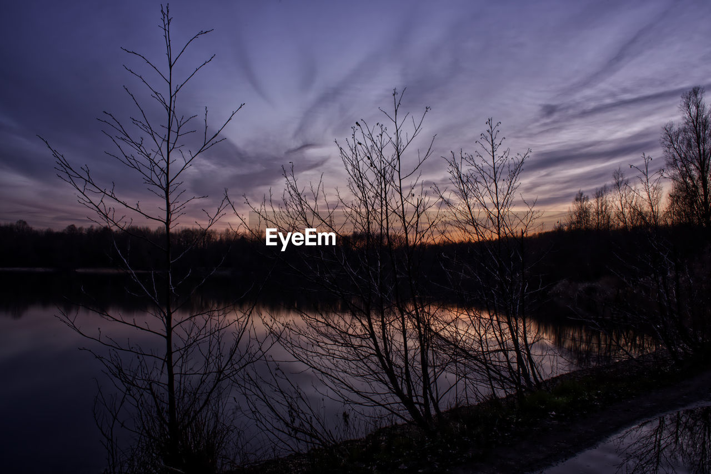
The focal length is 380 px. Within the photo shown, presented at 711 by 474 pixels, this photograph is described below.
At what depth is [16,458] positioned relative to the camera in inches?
316

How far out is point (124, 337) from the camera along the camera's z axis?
15.6m

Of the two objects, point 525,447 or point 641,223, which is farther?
point 641,223

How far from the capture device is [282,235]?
4.78 meters

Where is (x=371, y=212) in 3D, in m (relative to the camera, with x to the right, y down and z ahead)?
(0.22, -0.33, 5.06)

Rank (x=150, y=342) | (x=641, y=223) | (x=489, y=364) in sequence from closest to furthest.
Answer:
1. (x=489, y=364)
2. (x=641, y=223)
3. (x=150, y=342)

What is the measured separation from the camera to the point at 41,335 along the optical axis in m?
18.3

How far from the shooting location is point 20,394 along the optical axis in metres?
11.5

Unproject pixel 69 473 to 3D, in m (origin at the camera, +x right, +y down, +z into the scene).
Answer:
(-5.72, 4.72, 7.57)

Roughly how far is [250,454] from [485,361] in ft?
14.9

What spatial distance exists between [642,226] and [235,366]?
38.0ft

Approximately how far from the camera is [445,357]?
6.88 meters

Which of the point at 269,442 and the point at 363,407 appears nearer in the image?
the point at 269,442

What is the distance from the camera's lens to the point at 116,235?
15.7 feet

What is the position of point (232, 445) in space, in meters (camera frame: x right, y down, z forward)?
(-2.38, 4.03, 7.34)

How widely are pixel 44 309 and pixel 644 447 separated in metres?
31.9

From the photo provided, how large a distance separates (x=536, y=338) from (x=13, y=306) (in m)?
32.7

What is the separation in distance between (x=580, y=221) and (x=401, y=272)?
64.2 m

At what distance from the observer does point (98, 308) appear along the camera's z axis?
4344 millimetres

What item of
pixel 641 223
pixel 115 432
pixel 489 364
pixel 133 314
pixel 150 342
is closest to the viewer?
pixel 489 364

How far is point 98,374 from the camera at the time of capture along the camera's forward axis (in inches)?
513

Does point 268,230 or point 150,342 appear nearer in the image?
point 268,230

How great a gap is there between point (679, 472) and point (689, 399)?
10.6 feet
